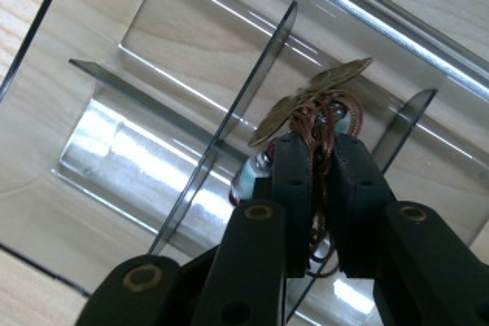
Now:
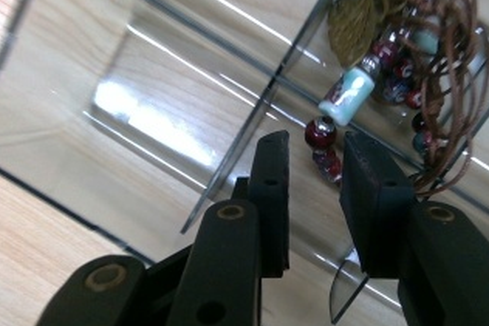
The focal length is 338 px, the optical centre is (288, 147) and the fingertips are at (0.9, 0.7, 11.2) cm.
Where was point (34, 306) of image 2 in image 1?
out of view
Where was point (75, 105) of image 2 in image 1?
[45, 163]
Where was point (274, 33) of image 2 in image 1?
[214, 104]
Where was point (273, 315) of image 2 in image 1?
out of view
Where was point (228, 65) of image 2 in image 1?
[176, 129]
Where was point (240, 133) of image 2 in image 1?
[188, 185]
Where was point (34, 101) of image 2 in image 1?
[11, 162]
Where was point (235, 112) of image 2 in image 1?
[183, 168]
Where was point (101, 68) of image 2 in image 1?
[68, 130]
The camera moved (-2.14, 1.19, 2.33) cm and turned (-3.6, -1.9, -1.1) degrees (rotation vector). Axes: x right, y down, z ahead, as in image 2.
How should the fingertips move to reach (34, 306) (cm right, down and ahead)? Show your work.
Same point in image 1: out of view, so can't triangulate
Estimated depth ~ 15.0 cm
Right of the camera = (x - centre x) * depth / focal length = (34 - 288) * 15.0 / 338 = -11.3 cm
Down from the camera = (y - centre y) * depth / focal length = (306 - 147) * 15.0 / 338 = 7.1 cm
Offset = (right, down, depth) - fingertips = (-11.3, 7.1, 15.0) - (0.9, 0.7, 11.2) = (-12.2, 6.4, 3.8) cm
Between the fingers? no
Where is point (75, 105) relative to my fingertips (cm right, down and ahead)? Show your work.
Same point in image 1: (45, 163)
Lens distortion: small
Corrected for the turn = (45, 163) rotated by (3.6, 1.9, 1.1) degrees = (62, 137)
Disparity in y = 137 - 105 = 32 px
Pixels from centre = 137 - 147 = -10 px
Depth = (focal length * move down - pixels from centre * move ahead) / disparity = (338 * 1.19 - (-10) * 2.33) / 32 = (402.22 - (-23.3)) / 32 = 425.52 / 32 = 13.3 cm
Right of the camera = (x - centre x) * depth / focal length = (75 - 288) * 13.3 / 338 = -8.4 cm
Down from the camera = (y - centre y) * depth / focal length = (105 - 147) * 13.3 / 338 = -1.7 cm
Offset = (right, down, depth) - fingertips = (-8.4, -1.7, 13.3) - (0.9, 0.7, 11.2) = (-9.3, -2.4, 2.1) cm
Between the fingers? no
